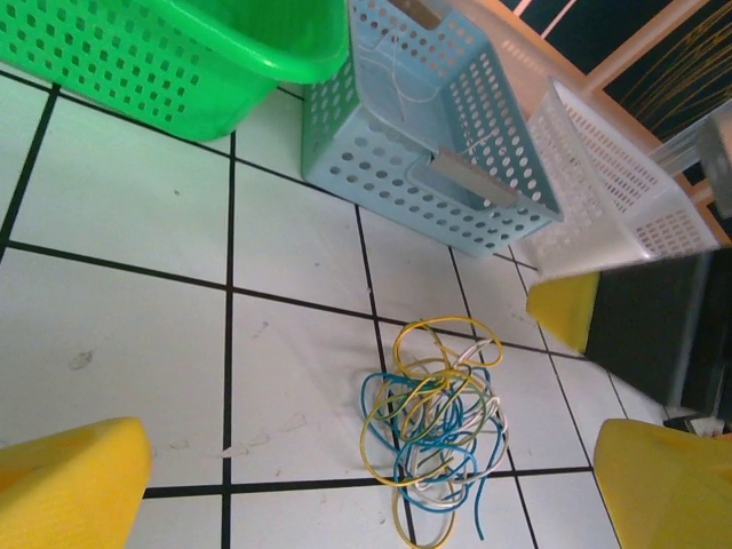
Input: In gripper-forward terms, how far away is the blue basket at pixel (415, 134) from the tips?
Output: Only counting the approach direction, the blue basket at pixel (415, 134) is forward of the fingertip plane by 223 mm.
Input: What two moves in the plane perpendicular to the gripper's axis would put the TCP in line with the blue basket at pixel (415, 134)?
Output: The in-plane displacement between the gripper axis and the blue basket at pixel (415, 134) amounts to 30 mm to the right and 27 mm up.
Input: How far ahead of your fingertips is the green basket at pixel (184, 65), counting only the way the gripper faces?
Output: Moving straight along its axis, the tool tip reaches the level of the green basket at pixel (184, 65) after 173 mm.
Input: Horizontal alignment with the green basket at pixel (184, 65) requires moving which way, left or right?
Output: Relative to the end effector, the green basket at pixel (184, 65) falls on the left.
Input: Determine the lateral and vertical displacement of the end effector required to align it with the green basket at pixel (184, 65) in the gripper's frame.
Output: The alignment correction needed for the green basket at pixel (184, 65) in the gripper's frame is 90 mm to the left and 67 mm up.
